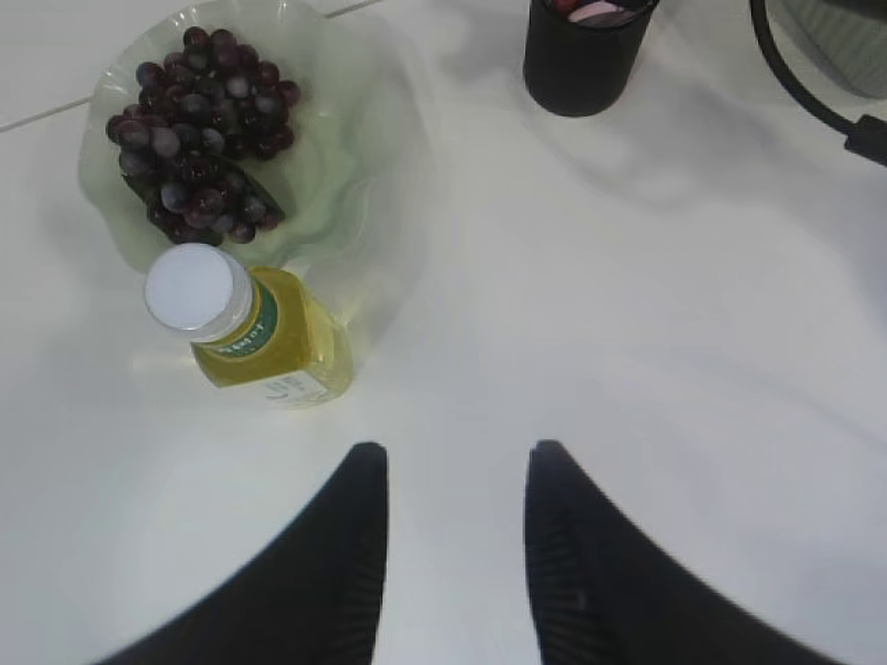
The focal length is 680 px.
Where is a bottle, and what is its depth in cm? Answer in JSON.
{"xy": [264, 338], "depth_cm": 33.0}
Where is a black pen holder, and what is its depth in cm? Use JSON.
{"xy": [577, 65], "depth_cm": 45.1}
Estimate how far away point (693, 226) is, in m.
0.49
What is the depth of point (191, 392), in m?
0.48
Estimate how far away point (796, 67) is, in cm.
51.9
